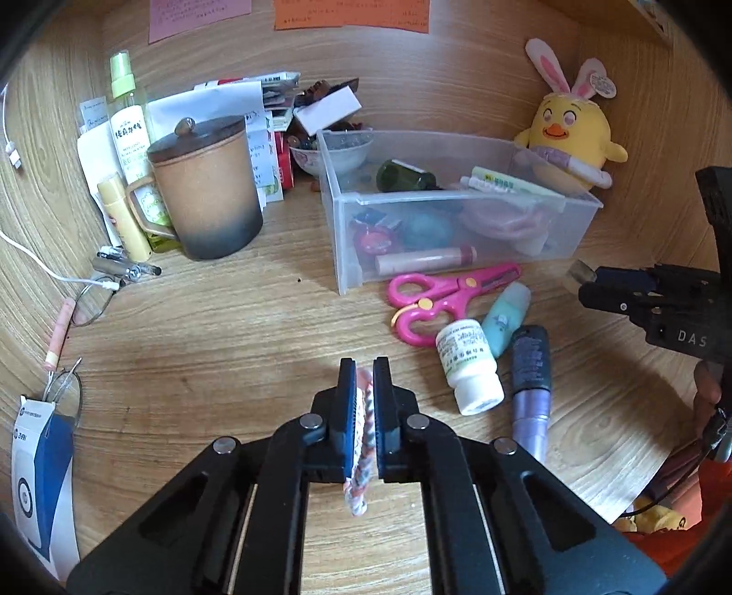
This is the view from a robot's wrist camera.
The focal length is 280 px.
Operator: is the camera less than 60 centimeters away from the plush chick at (572, 137)
A: No
B: Yes
Robot: B
Operator: What's the z-distance of pixel (317, 93) from the camera?
A: 103 centimeters
B: 12 centimeters
C: 24 centimeters
D: 50 centimeters
Robot: C
Operator: Work out which of pixel (599, 260) and the lidded mug at (206, 188) is closer to the camera.
A: the lidded mug at (206, 188)
B: pixel (599, 260)
Robot: A
Operator: Compute the norm of the vector from pixel (431, 77) to the lidded mug at (206, 188).
A: 22 centimeters
B: 35 centimeters
Robot: B
Operator: Please estimate how far the plush chick at (572, 137) lies from pixel (599, 260).
A: 20 centimeters
B: 11 centimeters
Robot: A
Operator: At what distance from the camera does pixel (431, 77) appear?
A: 16 centimeters
B: 31 centimeters
Robot: B
Operator: Give the depth of the wooden counter at (219, 330) relative to the camera.
A: 18 centimeters
B: 86 centimeters
C: 8 centimeters
D: 39 centimeters
Robot: A
Operator: Where along the depth axis is pixel (501, 105), counting from the camera?
A: 36 centimeters
B: 17 centimeters
Robot: A
